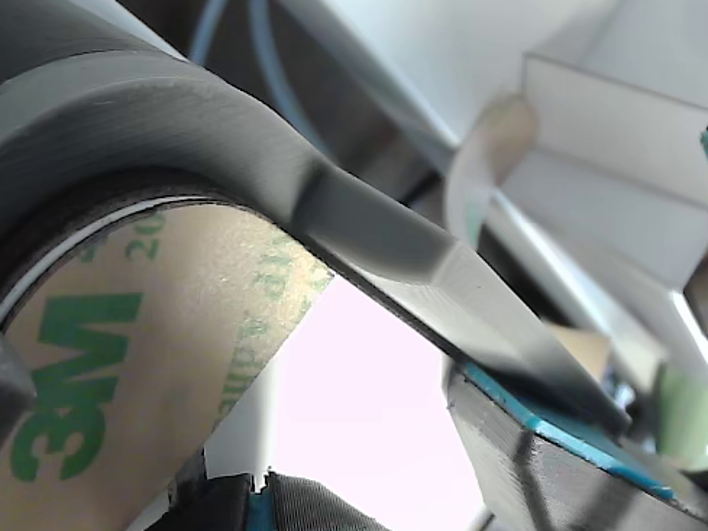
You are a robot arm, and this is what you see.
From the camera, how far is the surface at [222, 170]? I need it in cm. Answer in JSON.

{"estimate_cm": 10.9}

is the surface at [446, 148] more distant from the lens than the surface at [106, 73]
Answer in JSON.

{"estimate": true}

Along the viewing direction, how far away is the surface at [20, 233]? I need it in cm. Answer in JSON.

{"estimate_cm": 9.2}

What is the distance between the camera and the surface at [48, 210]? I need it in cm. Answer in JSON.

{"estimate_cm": 9.3}

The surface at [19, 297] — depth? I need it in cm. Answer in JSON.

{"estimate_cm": 8.9}

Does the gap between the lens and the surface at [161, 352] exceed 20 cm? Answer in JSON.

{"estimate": false}

